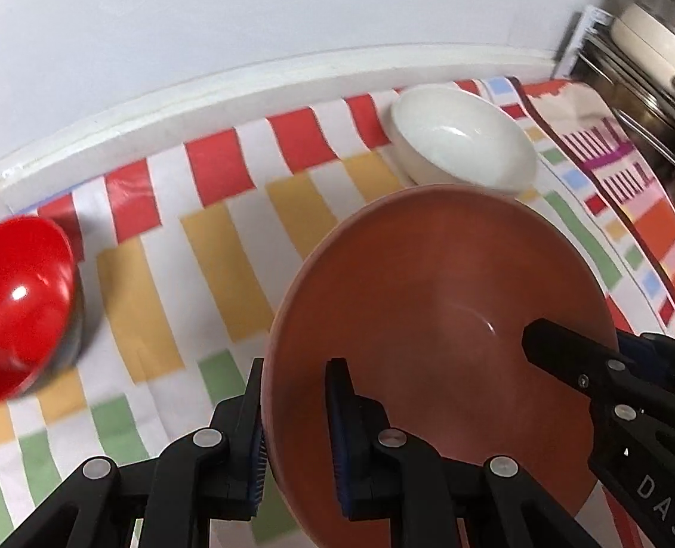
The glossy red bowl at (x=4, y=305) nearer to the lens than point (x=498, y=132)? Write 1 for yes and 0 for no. 1
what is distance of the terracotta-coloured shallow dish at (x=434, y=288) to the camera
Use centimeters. 14.7cm
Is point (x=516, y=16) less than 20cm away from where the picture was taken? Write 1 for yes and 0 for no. 0
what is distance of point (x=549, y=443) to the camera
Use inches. 4.6in
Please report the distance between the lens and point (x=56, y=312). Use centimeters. 18.4cm
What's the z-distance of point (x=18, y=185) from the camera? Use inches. 8.2in
